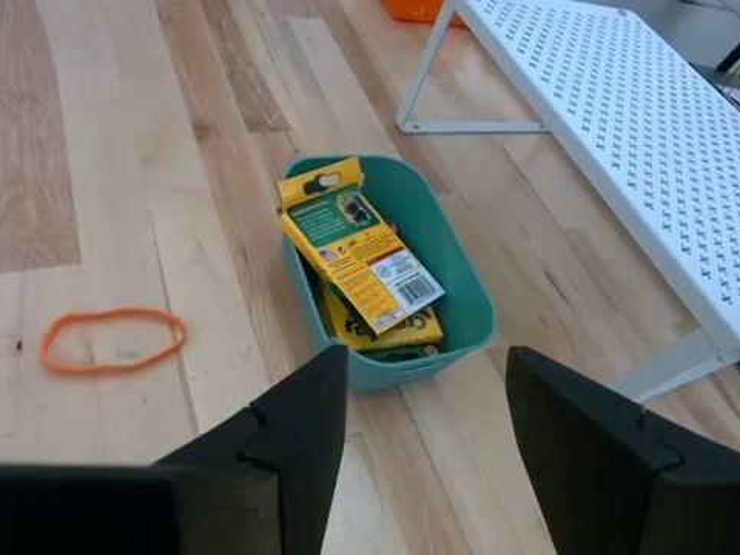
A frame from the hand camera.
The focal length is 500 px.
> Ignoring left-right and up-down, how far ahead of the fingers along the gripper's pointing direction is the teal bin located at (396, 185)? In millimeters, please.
268 millimetres
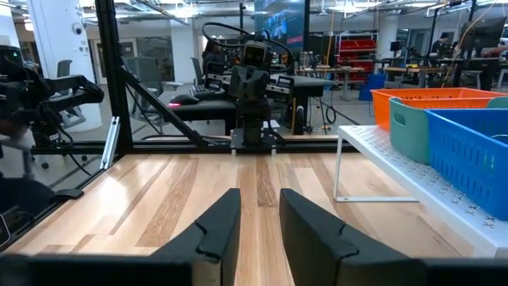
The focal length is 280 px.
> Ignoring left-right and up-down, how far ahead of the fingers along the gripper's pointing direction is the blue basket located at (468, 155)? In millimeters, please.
109 millimetres
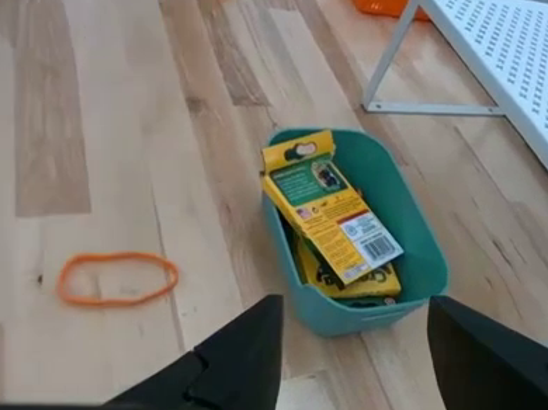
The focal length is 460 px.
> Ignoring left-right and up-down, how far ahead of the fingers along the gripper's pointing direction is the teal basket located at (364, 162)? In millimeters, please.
280 millimetres
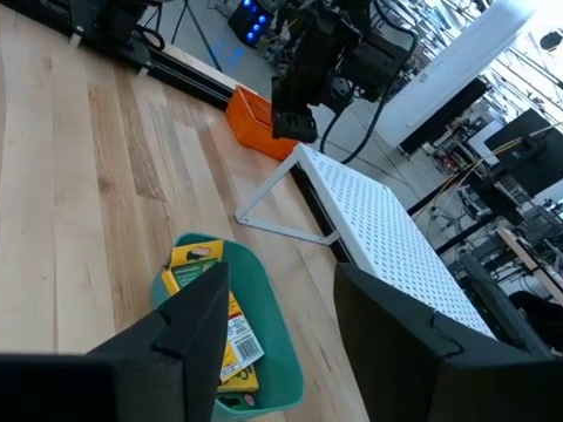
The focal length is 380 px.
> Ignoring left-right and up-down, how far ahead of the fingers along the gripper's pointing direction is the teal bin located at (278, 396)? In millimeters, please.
147 millimetres
